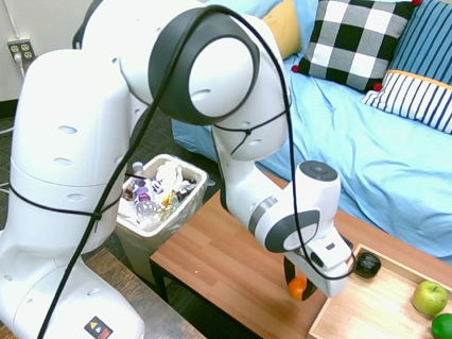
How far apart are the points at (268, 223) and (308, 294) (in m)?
0.29
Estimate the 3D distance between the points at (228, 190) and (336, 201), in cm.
19.1
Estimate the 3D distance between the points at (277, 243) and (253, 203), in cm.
8.1
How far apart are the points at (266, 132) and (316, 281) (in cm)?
43.0
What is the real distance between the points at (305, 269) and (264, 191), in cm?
22.6
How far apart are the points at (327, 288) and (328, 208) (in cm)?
17.2
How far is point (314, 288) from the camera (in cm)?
89.0
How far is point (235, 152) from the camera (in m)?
0.56
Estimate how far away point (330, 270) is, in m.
0.77
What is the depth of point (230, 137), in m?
0.53
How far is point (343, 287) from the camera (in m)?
0.81
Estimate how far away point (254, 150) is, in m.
0.53
